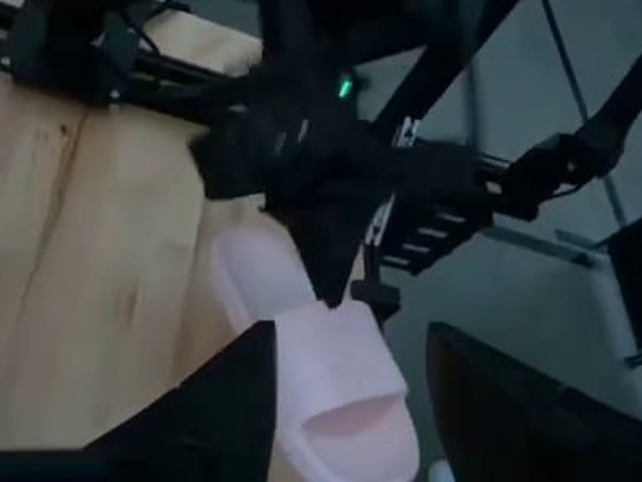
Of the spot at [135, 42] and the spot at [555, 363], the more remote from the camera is the spot at [555, 363].
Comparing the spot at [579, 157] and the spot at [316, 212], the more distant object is the spot at [579, 157].
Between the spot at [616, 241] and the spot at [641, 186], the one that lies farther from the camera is the spot at [641, 186].
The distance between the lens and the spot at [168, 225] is 533 millimetres.
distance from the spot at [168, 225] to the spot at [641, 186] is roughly 2874 millimetres
